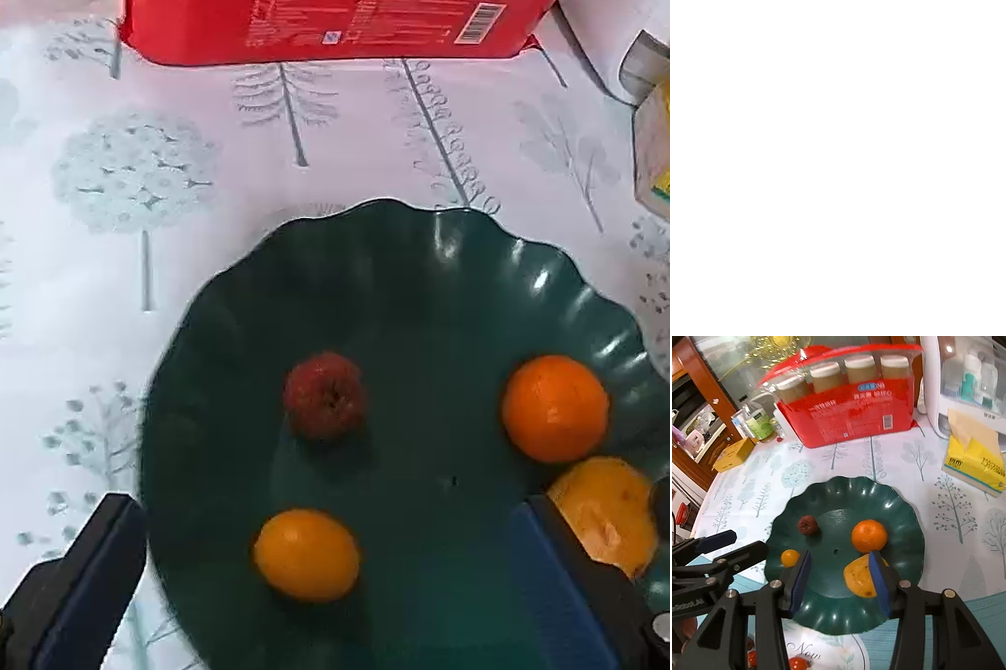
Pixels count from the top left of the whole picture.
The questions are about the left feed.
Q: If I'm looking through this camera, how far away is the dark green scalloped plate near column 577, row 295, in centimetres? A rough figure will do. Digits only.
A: 27
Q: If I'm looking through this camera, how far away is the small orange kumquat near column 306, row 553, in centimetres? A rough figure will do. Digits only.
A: 19
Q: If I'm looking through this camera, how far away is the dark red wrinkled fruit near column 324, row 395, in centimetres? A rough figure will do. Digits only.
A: 21
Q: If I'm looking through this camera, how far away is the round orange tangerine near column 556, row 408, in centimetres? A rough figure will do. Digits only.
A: 22
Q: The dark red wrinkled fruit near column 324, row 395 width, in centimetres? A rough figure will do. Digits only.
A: 3
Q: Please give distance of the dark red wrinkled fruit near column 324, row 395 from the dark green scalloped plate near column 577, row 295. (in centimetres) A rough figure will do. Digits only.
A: 14
